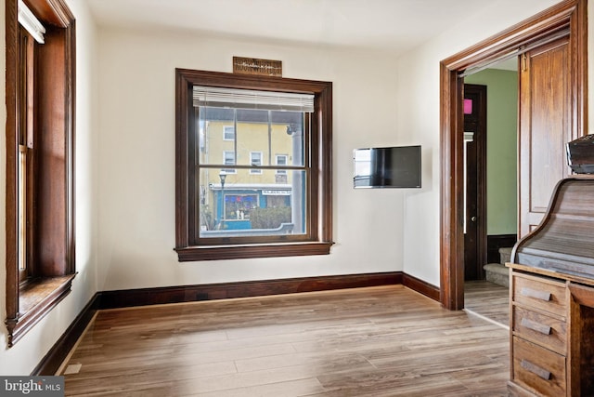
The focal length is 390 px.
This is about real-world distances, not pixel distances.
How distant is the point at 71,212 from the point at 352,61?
3.22 m

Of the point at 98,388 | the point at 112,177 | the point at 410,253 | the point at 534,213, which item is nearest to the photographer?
the point at 98,388

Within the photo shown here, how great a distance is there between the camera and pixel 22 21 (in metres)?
2.29

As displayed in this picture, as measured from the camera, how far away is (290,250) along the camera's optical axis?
13.9 ft

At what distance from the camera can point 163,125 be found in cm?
388

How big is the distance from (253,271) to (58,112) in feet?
7.58

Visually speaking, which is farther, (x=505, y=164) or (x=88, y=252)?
(x=505, y=164)

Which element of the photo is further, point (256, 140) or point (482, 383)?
point (256, 140)

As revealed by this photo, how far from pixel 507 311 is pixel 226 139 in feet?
10.7

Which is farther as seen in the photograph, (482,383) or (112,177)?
(112,177)

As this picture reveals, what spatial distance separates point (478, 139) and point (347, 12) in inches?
105

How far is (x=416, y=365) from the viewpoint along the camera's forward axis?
2.56 m

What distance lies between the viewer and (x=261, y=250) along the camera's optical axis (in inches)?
163

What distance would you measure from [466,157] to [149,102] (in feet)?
12.6

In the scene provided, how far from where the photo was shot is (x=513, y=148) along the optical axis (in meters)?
5.21

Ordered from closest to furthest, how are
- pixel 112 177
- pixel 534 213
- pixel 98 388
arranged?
pixel 98 388 → pixel 534 213 → pixel 112 177

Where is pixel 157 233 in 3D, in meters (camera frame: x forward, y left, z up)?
(3.88, 1.38, -0.35)

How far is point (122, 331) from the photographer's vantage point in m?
3.17

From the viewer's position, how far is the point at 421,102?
4.18 meters

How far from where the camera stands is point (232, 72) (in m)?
4.07

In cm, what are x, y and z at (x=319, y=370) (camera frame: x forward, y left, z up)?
(250, -14, -109)

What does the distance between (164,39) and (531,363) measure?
3.94 metres

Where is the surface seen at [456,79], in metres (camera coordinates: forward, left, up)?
(3.81, -1.54, 1.15)
